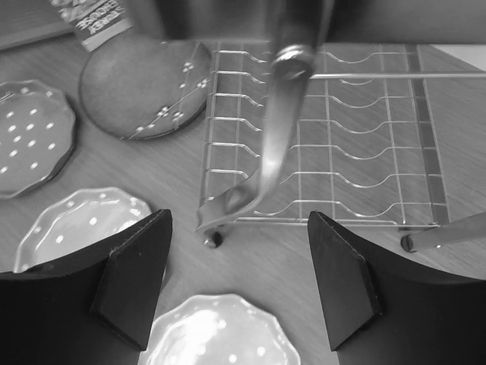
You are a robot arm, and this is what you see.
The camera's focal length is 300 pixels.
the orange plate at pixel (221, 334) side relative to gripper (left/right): left
